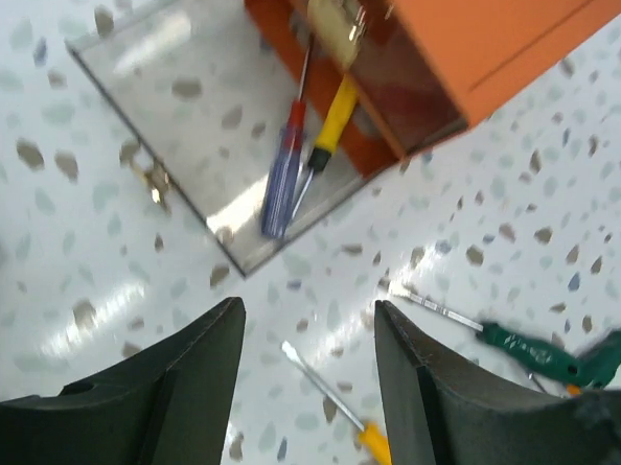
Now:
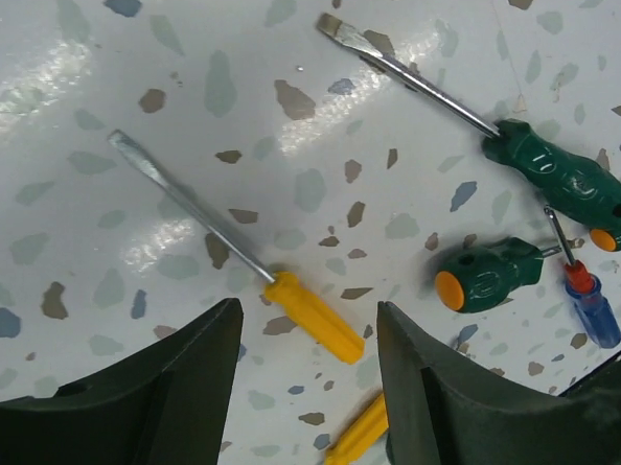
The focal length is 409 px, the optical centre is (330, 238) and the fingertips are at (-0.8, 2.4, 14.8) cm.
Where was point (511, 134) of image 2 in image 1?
[490, 328]
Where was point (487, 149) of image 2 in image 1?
[479, 338]
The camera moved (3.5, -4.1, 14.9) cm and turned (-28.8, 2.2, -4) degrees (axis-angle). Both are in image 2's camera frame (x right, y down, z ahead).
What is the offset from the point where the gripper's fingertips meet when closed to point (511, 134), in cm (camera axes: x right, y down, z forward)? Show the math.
Same point in image 1: (490, 328)
Lens distortion: small
Corrected for the turn = (490, 328) rotated by (28.8, -2.2, 4) degrees = (474, 129)
Parallax in x = 474 − 511 = -37 px
Pixels from centre = 474 − 330 = 144 px
Depth = (focal length × move right − pixels from centre × move ahead) ÷ parallax = (409 × 3.5 − 144 × 14.9) ÷ (-37) = (1431.5 − 2145.6) ÷ (-37) = -714.1 ÷ (-37) = 19.3 cm
Right of the camera = (x − centre x) × depth ÷ focal length = (511 − 330) × 19.3 ÷ 409 = 8.5 cm
Down from the camera = (y − centre y) × depth ÷ focal length = (134 − 238) × 19.3 ÷ 409 = -4.9 cm
Offset = (right, down, depth) − fingertips = (8.5, -4.9, 19.3) − (-0.8, 2.4, 14.8) = (9.3, -7.3, 4.5) cm
Between the fingers? no
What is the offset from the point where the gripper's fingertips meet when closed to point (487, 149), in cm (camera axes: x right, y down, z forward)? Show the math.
Same point in image 1: (479, 338)
Lens distortion: small
Corrected for the turn = (479, 338) rotated by (28.8, -2.2, 4) degrees = (461, 138)
Parallax in x = 461 − 487 = -26 px
Pixels from centre = 461 − 330 = 131 px
Depth = (focal length × move right − pixels from centre × move ahead) ÷ parallax = (409 × 3.5 − 131 × 14.9) ÷ (-26) = (1431.5 − 1951.9) ÷ (-26) = -520.4 ÷ (-26) = 20.0 cm
Right of the camera = (x − centre x) × depth ÷ focal length = (487 − 330) × 20.0 ÷ 409 = 7.7 cm
Down from the camera = (y − centre y) × depth ÷ focal length = (149 − 238) × 20.0 ÷ 409 = -4.4 cm
Offset = (right, down, depth) − fingertips = (7.7, -4.4, 20.0) − (-0.8, 2.4, 14.8) = (8.5, -6.8, 5.2) cm
Between the fingers? no
